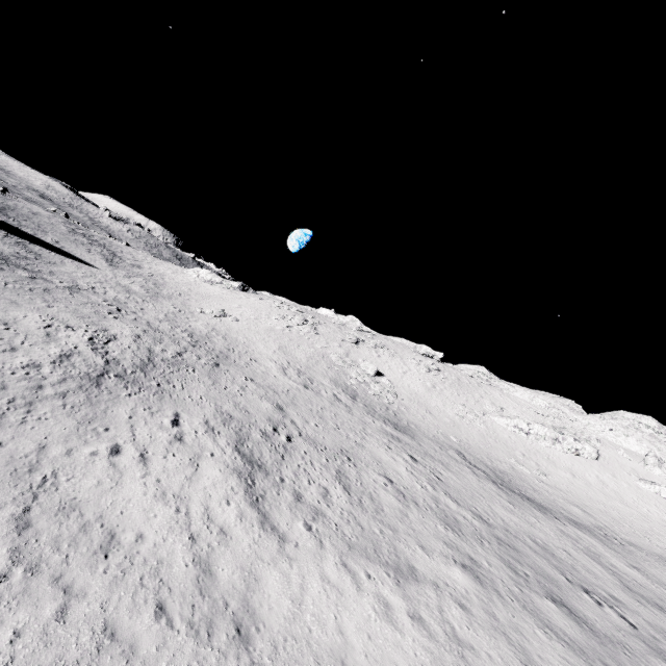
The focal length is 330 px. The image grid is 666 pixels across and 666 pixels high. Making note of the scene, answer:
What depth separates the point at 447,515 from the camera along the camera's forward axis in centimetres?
1741

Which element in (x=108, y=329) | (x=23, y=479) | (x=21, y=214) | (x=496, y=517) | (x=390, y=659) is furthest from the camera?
(x=21, y=214)

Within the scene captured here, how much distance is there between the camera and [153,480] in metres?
11.7

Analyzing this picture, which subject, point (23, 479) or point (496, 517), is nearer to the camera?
point (23, 479)

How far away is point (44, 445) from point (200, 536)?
238 inches

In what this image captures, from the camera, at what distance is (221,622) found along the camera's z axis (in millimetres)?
8156

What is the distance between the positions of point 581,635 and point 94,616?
15.8m

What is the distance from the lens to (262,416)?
2005 centimetres

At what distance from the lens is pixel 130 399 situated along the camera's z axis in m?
15.8

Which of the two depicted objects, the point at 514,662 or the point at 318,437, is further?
the point at 318,437

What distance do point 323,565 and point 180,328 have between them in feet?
87.7

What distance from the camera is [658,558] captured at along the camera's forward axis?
2542cm

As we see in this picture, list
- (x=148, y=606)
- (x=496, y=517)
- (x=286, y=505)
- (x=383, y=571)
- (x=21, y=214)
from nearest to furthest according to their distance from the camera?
(x=148, y=606) < (x=383, y=571) < (x=286, y=505) < (x=496, y=517) < (x=21, y=214)

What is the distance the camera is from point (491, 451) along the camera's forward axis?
36.5m

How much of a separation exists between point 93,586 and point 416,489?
15.6 m

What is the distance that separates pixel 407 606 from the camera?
421 inches

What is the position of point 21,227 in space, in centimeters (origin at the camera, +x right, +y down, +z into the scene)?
(-3662, -1241, 3912)

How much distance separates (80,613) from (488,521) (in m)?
18.7

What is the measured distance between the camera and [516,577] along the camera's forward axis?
566 inches

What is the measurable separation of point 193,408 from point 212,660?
38.5 ft

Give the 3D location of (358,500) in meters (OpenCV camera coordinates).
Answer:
(1.20, 7.88, 15.71)

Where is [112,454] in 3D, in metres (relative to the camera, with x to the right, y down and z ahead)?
(-7.96, 4.39, 12.05)

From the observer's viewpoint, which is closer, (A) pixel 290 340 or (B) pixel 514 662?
(B) pixel 514 662
